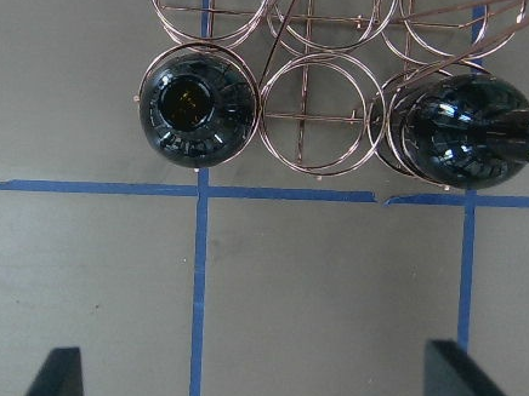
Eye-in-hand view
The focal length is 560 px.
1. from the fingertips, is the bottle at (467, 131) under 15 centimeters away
No
